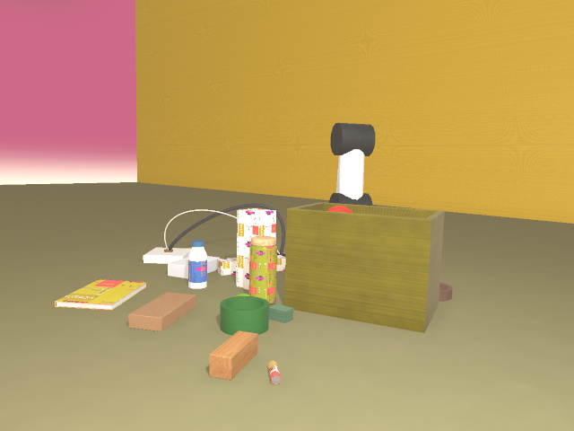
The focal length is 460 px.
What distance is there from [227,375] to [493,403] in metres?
0.375

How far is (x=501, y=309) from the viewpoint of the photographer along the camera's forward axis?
105.7 cm

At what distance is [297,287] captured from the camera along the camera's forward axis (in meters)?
1.003

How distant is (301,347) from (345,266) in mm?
213

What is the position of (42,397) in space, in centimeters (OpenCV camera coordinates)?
(-32.6, 24.3, 62.0)

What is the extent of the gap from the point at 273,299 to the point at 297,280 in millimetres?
79

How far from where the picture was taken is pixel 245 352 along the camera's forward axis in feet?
2.381

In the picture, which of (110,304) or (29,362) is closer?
(29,362)

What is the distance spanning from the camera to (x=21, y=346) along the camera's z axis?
2.565 ft

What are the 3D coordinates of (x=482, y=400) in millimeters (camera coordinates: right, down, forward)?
(271, 256, 645)

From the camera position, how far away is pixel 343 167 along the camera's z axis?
1356 millimetres

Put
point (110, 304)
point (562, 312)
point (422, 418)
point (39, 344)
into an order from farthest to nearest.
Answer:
point (562, 312), point (110, 304), point (39, 344), point (422, 418)

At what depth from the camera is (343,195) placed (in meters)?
1.358

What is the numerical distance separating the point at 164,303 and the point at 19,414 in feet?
1.263

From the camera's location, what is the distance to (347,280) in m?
0.952

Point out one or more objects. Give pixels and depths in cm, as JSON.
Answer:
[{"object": "block", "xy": [233, 355], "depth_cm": 68.7}, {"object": "battery", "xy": [273, 373], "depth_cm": 67.8}, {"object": "book", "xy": [101, 294], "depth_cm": 103.8}, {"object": "box", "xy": [161, 312], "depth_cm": 89.2}]

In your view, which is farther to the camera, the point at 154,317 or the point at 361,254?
the point at 361,254

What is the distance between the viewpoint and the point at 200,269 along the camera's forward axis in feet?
3.771
